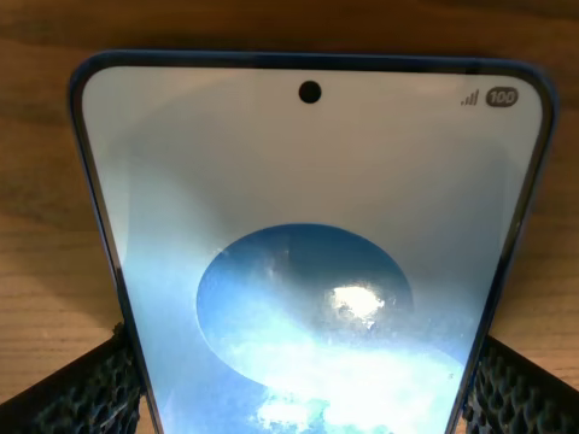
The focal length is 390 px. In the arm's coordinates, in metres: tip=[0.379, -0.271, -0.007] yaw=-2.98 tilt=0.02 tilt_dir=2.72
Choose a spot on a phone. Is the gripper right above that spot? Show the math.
Phone: pixel (310, 180)
Spot straight below the gripper: (300, 355)
Error right in the image: about 0.002 m
Error up in the image: about 0.048 m
Image right, in the arm's axes = (cos(yaw), sin(yaw)) = (cos(-2.98), sin(-2.98)) = (-0.987, -0.161)
Image up, in the arm's axes = (-sin(yaw), cos(yaw)) = (0.161, -0.987)
Move = error right * image right + error up * image up = 0.002 * (-0.987, -0.161) + 0.048 * (0.161, -0.987) = (0.006, -0.048) m
New position = tip + move = (0.379, -0.271) + (0.006, -0.048) = (0.385, -0.319) m
Distance to move = sqrt(0.006^2 + (-0.048)^2) = 0.048 m
Lined up (within 0.02 m)? 0.048 >= 0.02, so no
